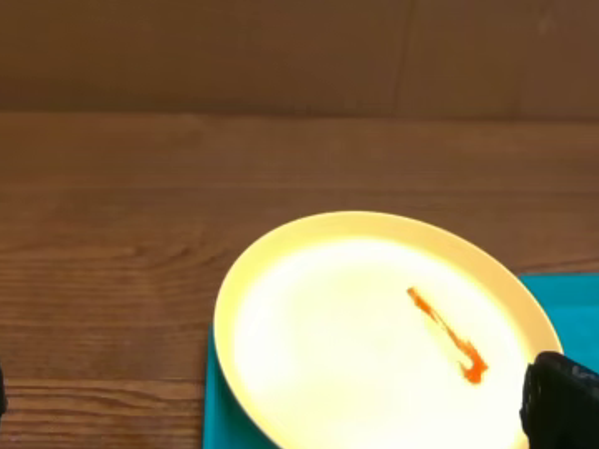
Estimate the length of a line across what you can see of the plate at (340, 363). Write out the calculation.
True span ≈ 18.4 cm
Opposite edges: (217, 346), (559, 346)
Span in pixels = 559 − 217 = 342 px
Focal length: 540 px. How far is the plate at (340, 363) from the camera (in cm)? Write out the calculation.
Depth = focal length × true span ÷ span in pixels = 540 × 18.4 ÷ 342 = 29.1 cm
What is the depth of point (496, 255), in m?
0.402
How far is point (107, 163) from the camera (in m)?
0.501
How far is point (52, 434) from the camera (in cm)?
26.4
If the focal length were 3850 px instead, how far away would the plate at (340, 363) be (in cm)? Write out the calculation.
Depth = focal length × true span ÷ span in pixels = 3850 × 18.4 ÷ 342 = 207.1 cm
